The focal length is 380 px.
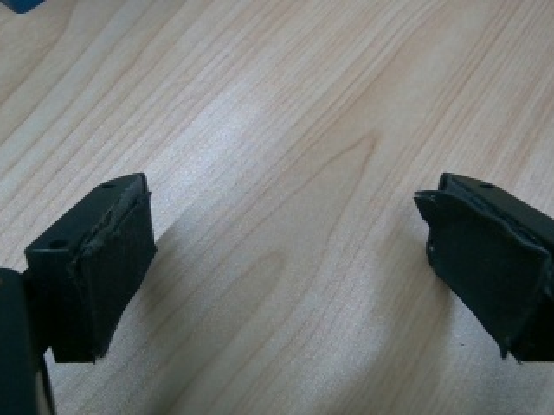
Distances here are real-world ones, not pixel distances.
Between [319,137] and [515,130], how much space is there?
0.208 ft

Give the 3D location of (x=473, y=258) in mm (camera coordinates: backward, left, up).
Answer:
(-72, -37, -10)

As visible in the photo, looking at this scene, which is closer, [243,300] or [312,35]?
[243,300]

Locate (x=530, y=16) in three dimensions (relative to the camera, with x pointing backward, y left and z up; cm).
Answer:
(-14.4, -9.6, 7.2)

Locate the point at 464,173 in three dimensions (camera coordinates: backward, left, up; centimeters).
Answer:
(-11.5, -5.7, 1.0)

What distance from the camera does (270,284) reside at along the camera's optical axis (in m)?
0.10

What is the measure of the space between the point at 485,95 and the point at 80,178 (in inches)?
5.25

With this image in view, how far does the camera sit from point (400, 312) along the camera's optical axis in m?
0.10

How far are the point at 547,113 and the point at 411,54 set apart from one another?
0.159ft

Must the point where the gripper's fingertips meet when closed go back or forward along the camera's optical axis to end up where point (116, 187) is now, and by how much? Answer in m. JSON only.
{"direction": "back", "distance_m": 0.026}

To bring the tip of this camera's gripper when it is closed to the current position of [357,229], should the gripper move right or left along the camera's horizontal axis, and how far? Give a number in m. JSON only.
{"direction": "right", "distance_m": 0.021}

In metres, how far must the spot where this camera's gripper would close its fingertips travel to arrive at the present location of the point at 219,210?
0.02

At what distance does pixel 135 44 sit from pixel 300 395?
0.413ft

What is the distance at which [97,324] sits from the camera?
64 millimetres

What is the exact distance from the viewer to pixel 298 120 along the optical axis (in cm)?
12.2

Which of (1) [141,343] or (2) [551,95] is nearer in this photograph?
(1) [141,343]

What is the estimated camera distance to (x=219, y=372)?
0.09m

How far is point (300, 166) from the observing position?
115 mm

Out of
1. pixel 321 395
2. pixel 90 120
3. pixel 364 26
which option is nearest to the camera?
pixel 321 395

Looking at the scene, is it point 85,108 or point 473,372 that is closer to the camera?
point 473,372

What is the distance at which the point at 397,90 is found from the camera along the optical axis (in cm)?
12.8

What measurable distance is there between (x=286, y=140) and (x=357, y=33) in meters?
0.05

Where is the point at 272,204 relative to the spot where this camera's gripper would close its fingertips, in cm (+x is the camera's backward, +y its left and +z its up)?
(-0.1, 0.3, -0.4)

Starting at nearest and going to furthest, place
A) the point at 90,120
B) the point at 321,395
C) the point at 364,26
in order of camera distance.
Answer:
the point at 321,395, the point at 90,120, the point at 364,26

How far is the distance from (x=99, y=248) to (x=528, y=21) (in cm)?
16.7

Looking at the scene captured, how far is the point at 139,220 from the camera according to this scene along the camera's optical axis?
84mm

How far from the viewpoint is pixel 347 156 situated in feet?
0.38
